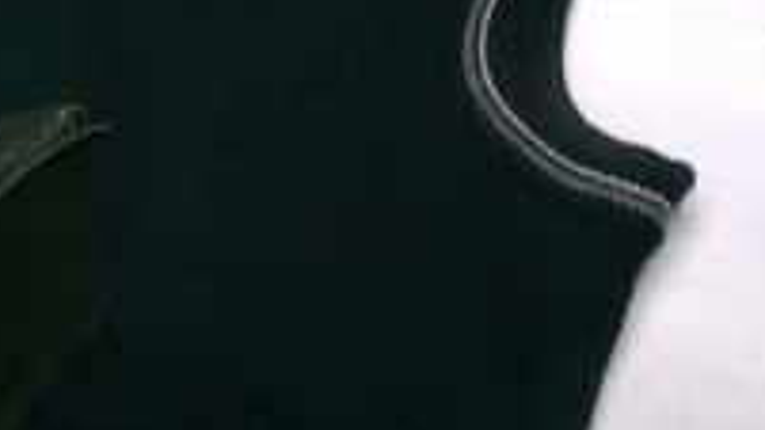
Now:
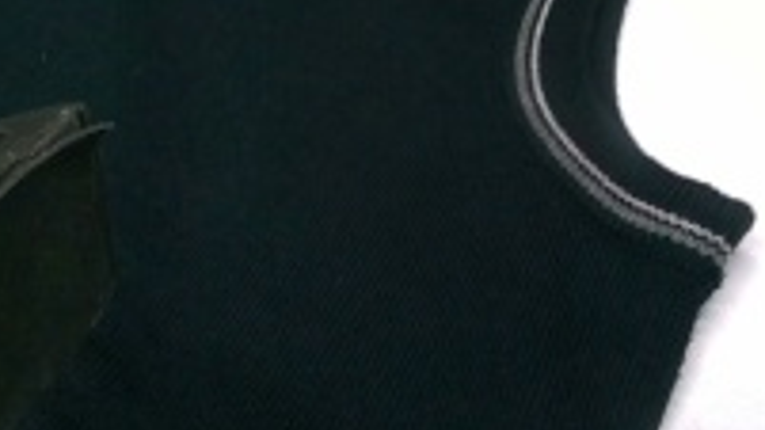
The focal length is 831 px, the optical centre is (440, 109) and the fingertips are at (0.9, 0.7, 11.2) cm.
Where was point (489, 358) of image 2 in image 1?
[434, 321]
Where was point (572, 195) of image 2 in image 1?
[516, 166]
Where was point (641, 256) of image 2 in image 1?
[582, 218]
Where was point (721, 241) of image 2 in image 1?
[661, 200]
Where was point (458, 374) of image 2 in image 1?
[404, 338]
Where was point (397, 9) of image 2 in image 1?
[349, 5]
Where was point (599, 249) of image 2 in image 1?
[541, 213]
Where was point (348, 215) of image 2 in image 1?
[298, 197]
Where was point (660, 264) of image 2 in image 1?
[601, 224]
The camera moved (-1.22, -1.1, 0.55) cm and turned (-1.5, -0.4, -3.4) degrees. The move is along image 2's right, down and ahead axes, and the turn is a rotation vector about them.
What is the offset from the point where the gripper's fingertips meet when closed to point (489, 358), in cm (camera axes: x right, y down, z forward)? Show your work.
Same point in image 1: (434, 321)
Lens distortion: small
Without the rotation = (434, 321) rotated by (1.5, 0.4, 3.4) degrees = (428, 297)
Parallax in x = 428 - 489 = -61 px
Pixels from centre = 428 - 440 = -12 px
Depth = (focal length * move right - pixels from centre * move ahead) / parallax = (831 * (-1.22) - (-12) * 0.55) / (-61) = (-1013.82 - (-6.6)) / (-61) = -1007.22 / (-61) = 16.5 cm
Right of the camera = (x - centre x) * depth / focal length = (489 - 440) * 16.5 / 831 = 1.0 cm
Down from the camera = (y - centre y) * depth / focal length = (358 - 109) * 16.5 / 831 = 4.9 cm
Offset = (right, down, depth) - fingertips = (1.0, 4.9, 16.5) - (0.9, 0.7, 11.2) = (0.1, 4.2, 5.3) cm
Would the fingertips close on that exact spot? no
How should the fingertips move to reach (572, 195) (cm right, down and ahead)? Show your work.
Same point in image 1: (516, 166)
Lens distortion: small
Without the rotation = (516, 166) rotated by (1.5, 0.4, 3.4) degrees = (519, 149)
Parallax in x = 519 - 572 = -53 px
Pixels from centre = 519 - 440 = 79 px
Depth = (focal length * move right - pixels from centre * move ahead) / parallax = (831 * (-1.22) - 79 * 0.55) / (-53) = (-1013.82 - 43.45) / (-53) = -1057.27 / (-53) = 19.9 cm
Right of the camera = (x - centre x) * depth / focal length = (572 - 440) * 19.9 / 831 = 3.2 cm
Down from the camera = (y - centre y) * depth / focal length = (195 - 109) * 19.9 / 831 = 2.1 cm
Offset = (right, down, depth) - fingertips = (3.2, 2.1, 19.9) - (0.9, 0.7, 11.2) = (2.3, 1.4, 8.7) cm
Would the fingertips close on that exact spot? no
